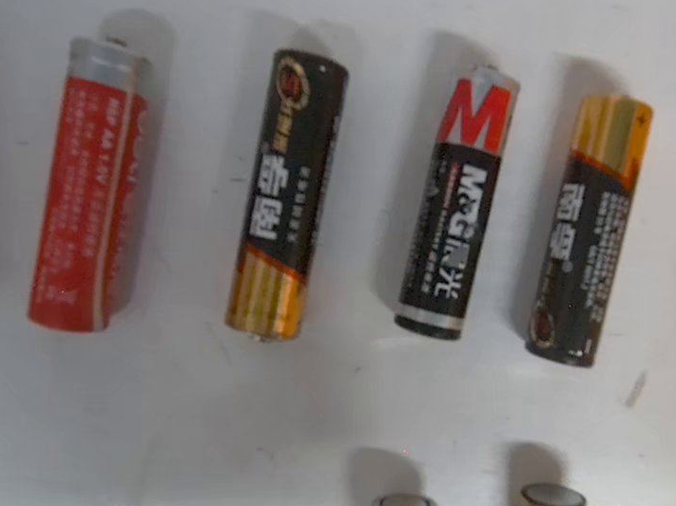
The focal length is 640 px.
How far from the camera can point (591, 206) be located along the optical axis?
0.116m

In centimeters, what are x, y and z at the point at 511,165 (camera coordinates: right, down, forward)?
(3.6, -1.6, 12.9)

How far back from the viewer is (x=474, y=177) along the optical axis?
0.382ft

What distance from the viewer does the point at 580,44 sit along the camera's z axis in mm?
128

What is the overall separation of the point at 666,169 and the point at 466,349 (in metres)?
0.055

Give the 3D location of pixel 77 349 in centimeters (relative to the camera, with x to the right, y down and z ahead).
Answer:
(-5.0, 1.8, 13.0)

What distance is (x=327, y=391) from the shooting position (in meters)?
0.130

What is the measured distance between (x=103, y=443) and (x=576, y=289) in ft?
0.318

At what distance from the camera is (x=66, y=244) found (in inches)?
4.63

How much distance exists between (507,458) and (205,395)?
0.064m

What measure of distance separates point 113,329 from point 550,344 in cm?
8.5

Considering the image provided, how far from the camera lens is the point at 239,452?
0.131 m

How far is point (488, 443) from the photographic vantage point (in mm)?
130

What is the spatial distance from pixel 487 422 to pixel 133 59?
0.094 metres

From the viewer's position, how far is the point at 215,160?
0.425 feet

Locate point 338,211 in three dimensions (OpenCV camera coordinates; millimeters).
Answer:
(1, -7, 130)

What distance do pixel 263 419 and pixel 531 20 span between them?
0.093 metres

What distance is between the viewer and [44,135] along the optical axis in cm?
13.0
